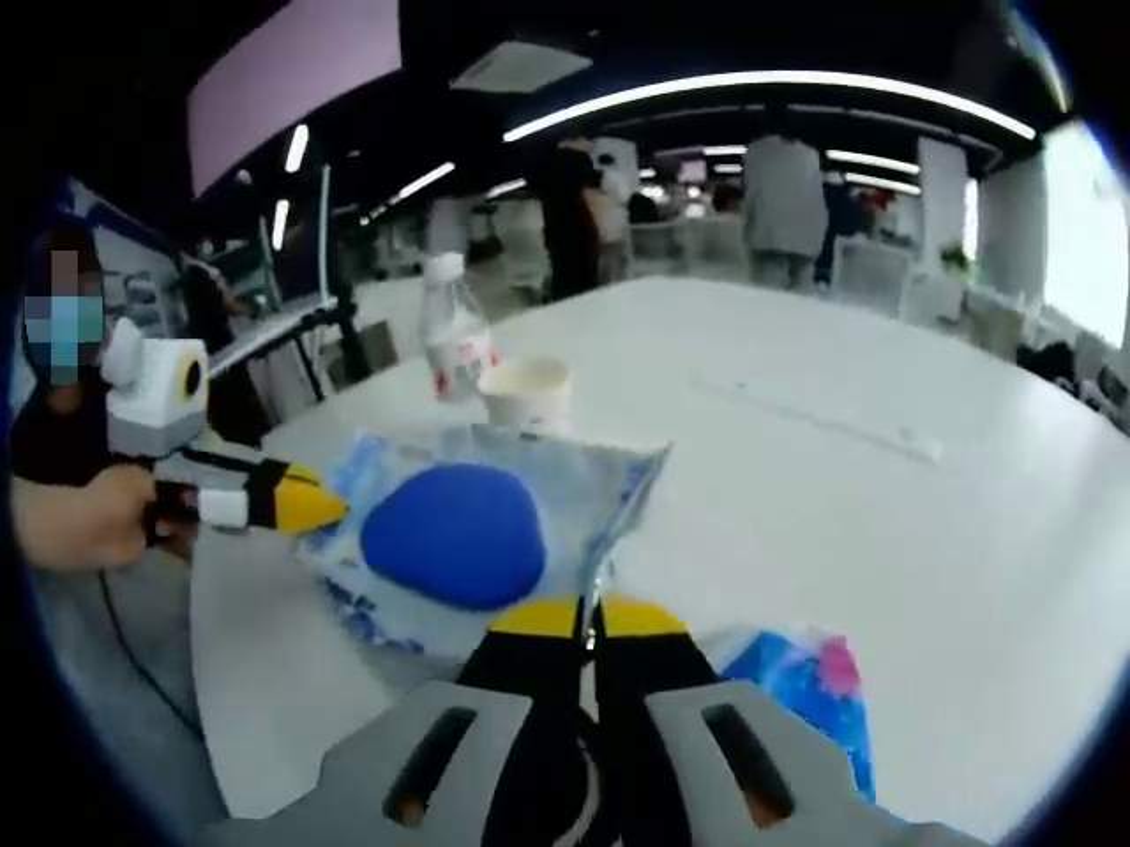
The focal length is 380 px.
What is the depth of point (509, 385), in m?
0.274
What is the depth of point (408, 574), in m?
0.150
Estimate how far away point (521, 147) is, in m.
3.984
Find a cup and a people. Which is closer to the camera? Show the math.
Cup: at (523, 392), depth ≈ 25.0 cm
People: at (786, 212), depth ≈ 143.9 cm
Compare the depths: 25.0 < 143.9
Closer: cup
